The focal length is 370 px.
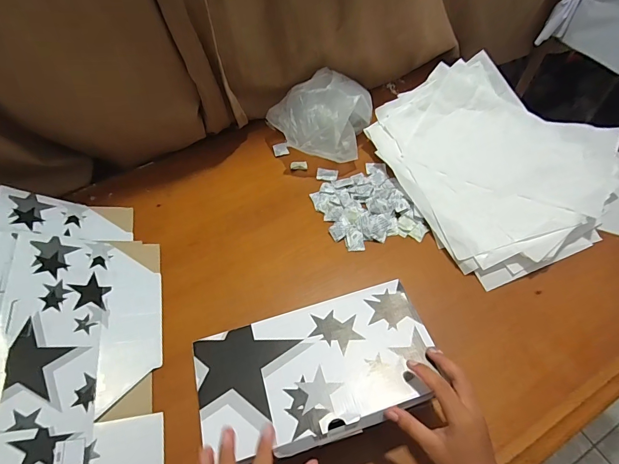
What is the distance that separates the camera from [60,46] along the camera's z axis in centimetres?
53.1

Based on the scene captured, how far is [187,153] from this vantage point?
0.80 metres

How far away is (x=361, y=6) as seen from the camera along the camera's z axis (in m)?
0.64

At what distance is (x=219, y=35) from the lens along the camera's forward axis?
1.959 feet

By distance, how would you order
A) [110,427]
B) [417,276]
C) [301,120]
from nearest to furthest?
[110,427], [417,276], [301,120]

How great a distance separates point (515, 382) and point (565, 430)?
0.237ft

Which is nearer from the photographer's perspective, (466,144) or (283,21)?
(283,21)

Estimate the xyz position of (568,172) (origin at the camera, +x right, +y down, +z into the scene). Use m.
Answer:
(0.465, -0.107, 0.671)

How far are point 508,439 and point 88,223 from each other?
0.72 meters

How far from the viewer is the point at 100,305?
561mm

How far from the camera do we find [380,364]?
1.420 feet

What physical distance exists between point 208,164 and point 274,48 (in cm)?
26.4

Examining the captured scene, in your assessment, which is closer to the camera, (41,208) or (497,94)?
(41,208)

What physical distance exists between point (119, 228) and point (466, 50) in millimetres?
858

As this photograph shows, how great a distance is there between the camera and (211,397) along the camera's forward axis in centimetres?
42.3

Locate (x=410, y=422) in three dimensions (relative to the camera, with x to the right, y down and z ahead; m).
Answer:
(0.106, 0.200, 0.392)

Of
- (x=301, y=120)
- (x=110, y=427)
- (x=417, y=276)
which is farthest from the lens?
(x=301, y=120)

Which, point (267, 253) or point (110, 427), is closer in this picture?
point (110, 427)

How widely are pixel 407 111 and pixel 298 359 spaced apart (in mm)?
530

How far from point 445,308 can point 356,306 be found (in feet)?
0.62

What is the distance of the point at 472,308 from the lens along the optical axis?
22.96 inches

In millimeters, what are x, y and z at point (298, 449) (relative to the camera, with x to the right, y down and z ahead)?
(-11, 227, 389)

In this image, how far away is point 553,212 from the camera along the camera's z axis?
615 mm
